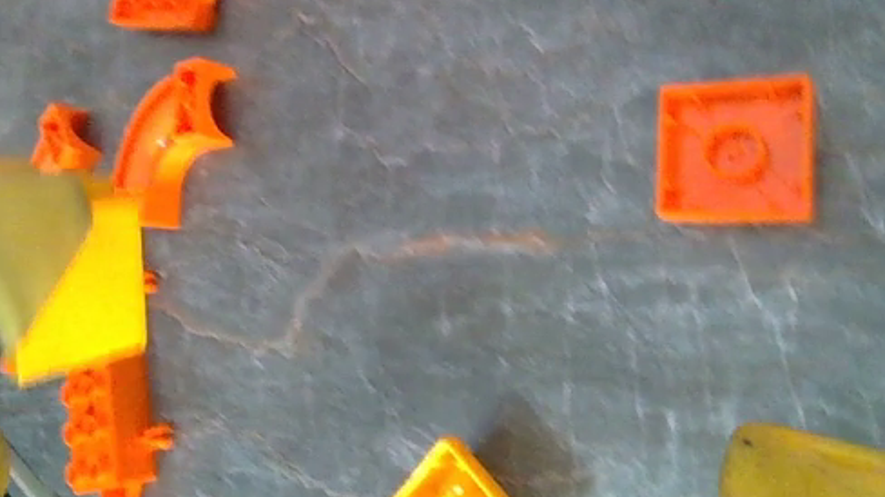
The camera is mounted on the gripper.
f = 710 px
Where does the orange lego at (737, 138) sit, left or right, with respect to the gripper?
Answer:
Confirmed: right.
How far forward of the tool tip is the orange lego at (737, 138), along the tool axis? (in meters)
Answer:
About 0.084 m along the axis.
